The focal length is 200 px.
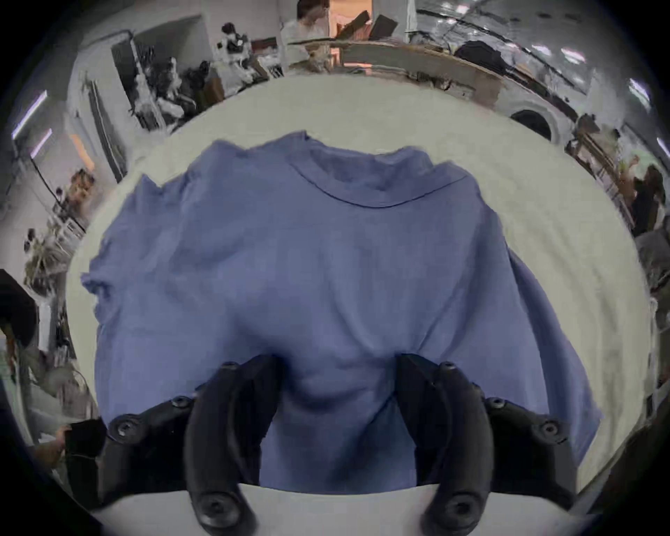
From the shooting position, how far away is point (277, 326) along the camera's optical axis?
14.0 cm

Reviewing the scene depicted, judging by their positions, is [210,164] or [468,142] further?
[468,142]

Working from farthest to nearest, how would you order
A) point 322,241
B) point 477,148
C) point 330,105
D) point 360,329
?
point 330,105 > point 477,148 > point 322,241 > point 360,329

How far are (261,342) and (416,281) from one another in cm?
12.9

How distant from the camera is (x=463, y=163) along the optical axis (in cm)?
17.1

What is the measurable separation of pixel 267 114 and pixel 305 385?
381mm

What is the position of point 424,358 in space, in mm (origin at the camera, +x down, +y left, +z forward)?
(60, -59, 115)

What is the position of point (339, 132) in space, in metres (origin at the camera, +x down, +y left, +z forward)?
(-0.164, -0.005, 0.203)

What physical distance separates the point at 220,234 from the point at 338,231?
0.363 feet

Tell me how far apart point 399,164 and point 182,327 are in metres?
0.240

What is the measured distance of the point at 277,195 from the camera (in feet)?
0.590

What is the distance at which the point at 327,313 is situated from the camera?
0.460 ft

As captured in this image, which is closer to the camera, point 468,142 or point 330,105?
point 468,142

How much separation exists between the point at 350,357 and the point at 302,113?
326mm

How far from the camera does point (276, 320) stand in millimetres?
141

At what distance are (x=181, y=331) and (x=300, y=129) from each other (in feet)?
0.860

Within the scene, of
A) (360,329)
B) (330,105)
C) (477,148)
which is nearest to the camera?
(360,329)

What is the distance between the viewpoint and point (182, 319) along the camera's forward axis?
5.61 inches

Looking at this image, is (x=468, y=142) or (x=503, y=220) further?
(x=468, y=142)

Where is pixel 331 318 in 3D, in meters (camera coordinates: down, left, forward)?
(0.036, 0.003, 0.139)

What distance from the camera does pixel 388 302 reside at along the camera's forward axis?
5.61 inches

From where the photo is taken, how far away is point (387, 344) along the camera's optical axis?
12.6 centimetres

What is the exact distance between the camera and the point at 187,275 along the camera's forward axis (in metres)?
0.156
